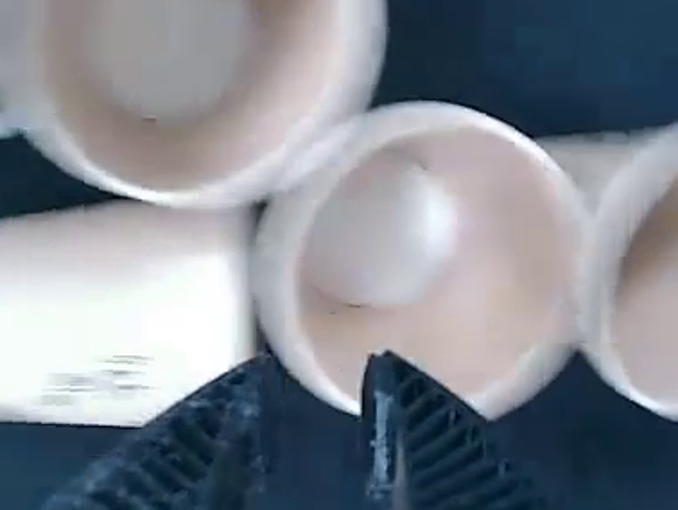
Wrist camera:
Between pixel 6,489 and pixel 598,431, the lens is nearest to pixel 6,489.
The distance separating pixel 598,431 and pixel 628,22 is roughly 5.8 inches.
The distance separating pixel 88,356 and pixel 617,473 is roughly 8.1 inches.
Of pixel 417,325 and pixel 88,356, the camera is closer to pixel 88,356.
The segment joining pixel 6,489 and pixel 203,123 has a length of 5.3 inches.
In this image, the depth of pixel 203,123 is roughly 9.8 inches.
